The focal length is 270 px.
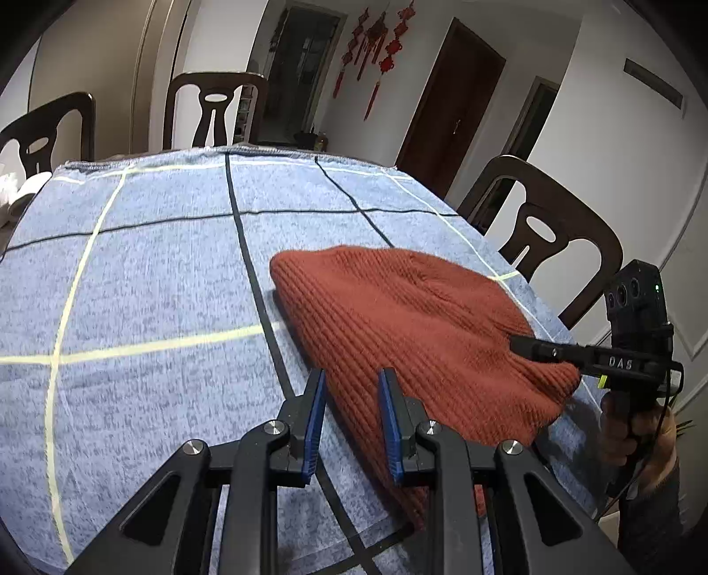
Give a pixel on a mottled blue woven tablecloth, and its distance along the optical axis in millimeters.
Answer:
(146, 283), 172 millimeters

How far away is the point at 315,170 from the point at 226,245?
264 millimetres

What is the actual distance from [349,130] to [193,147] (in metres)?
2.216

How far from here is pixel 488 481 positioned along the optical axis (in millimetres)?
63

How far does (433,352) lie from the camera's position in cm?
15.1

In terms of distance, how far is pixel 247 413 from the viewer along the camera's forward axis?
0.449 feet

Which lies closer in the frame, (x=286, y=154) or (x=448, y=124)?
(x=286, y=154)

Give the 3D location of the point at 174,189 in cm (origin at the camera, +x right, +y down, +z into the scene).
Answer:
(-22.3, -14.5, 27.2)

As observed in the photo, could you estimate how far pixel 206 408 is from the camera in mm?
130

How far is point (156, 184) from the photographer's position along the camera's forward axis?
27.0cm

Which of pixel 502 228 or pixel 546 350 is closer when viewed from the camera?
pixel 546 350

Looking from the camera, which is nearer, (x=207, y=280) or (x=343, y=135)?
(x=207, y=280)

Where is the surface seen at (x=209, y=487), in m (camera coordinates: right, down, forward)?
(-0.043, 0.056, 0.061)

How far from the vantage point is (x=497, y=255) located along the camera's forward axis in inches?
15.87

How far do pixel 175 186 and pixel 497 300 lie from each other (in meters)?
0.392

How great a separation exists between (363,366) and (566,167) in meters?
1.496

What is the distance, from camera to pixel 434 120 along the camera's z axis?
2.096m

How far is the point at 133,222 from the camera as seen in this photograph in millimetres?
212
